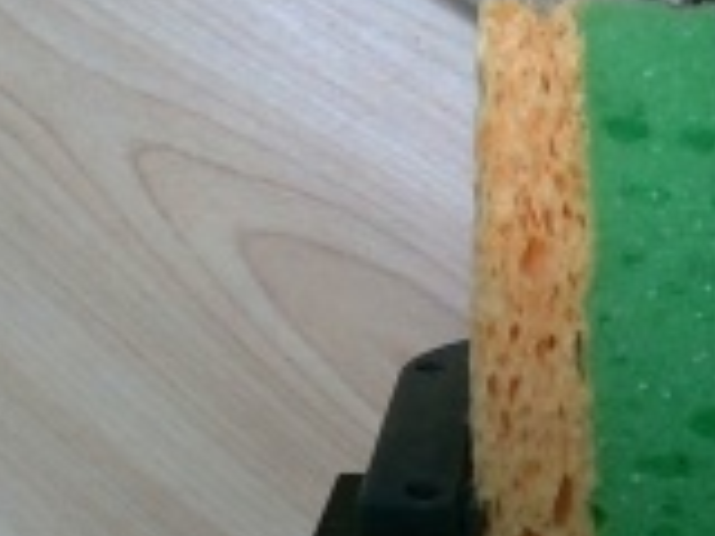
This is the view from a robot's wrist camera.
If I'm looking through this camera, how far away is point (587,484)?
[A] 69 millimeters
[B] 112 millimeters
A

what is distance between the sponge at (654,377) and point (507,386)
12 millimeters

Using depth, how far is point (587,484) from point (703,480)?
9 millimeters

